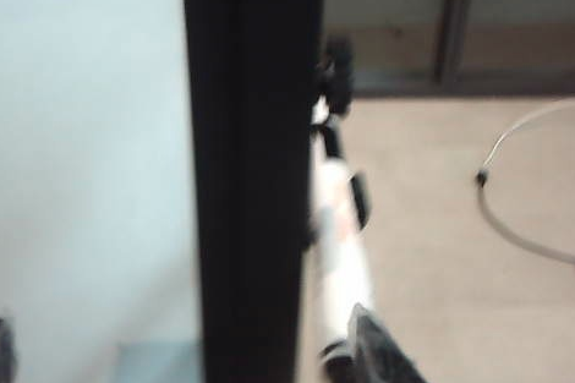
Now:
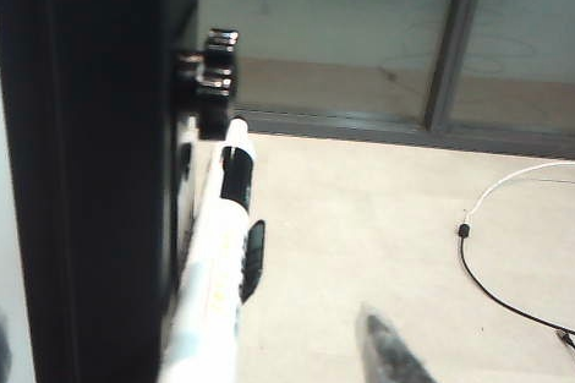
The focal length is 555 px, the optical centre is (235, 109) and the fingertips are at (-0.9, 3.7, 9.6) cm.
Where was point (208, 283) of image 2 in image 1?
[337, 220]
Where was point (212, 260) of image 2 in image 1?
[335, 203]
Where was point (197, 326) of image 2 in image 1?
[337, 249]
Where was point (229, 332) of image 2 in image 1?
[357, 251]
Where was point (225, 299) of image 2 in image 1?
[350, 230]
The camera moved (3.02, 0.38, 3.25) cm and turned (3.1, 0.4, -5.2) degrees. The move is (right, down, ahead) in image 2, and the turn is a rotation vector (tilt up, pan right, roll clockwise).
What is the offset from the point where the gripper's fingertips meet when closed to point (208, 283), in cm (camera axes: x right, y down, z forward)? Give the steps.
Match in image 1: (337, 220)
Lens distortion: small
Corrected for the turn = (337, 220) rotated by (-3.1, -0.4, 5.2) degrees = (322, 260)
Shift in x = 322 − 208 = 114 px
Pixels from centre = 322 − 235 = 87 px
Depth = (focal length × move right − pixels from centre × move ahead) ÷ shift = (555 × 3.02 − 87 × 3.25) ÷ 114 = (1676.1 − 282.75) ÷ 114 = 1393.35 ÷ 114 = 12.2 cm
Right of the camera = (x − centre x) × depth ÷ focal length = (208 − 235) × 12.2 ÷ 555 = -0.6 cm
Down from the camera = (y − centre y) × depth ÷ focal length = (283 − 109) × 12.2 ÷ 555 = 3.8 cm
From the fingertips = (right, down, depth) − fingertips = (-0.6, 3.8, 12.2) − (-0.9, 3.7, 9.6) = (0.3, 0.1, 2.6) cm
Between the fingers? no
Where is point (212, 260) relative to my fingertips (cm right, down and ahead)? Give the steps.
Match in image 1: (335, 203)
Lens distortion: small
Corrected for the turn = (335, 203) rotated by (-3.1, -0.4, 5.2) degrees = (322, 243)
Shift in x = 322 − 212 = 110 px
Pixels from centre = 322 − 235 = 87 px
Depth = (focal length × move right − pixels from centre × move ahead) ÷ shift = (555 × 3.02 − 87 × 3.25) ÷ 110 = (1676.1 − 282.75) ÷ 110 = 1393.35 ÷ 110 = 12.7 cm
Right of the camera = (x − centre x) × depth ÷ focal length = (212 − 235) × 12.7 ÷ 555 = -0.5 cm
Down from the camera = (y − centre y) × depth ÷ focal length = (260 − 109) × 12.7 ÷ 555 = 3.5 cm
From the fingertips = (right, down, depth) − fingertips = (-0.5, 3.5, 12.7) − (-0.9, 3.7, 9.6) = (0.4, -0.2, 3.1) cm
Between the fingers? no
